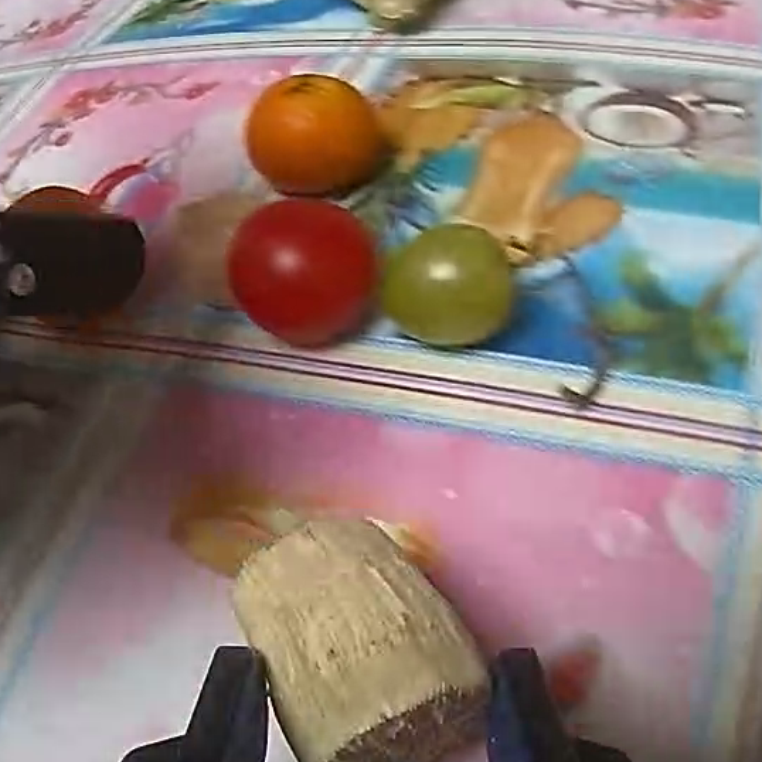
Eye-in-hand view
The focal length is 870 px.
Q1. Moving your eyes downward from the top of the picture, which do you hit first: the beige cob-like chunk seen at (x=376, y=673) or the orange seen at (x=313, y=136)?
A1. the orange

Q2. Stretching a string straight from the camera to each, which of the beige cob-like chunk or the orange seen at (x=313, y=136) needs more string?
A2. the orange

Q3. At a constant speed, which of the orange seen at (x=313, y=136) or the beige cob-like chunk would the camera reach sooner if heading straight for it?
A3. the beige cob-like chunk

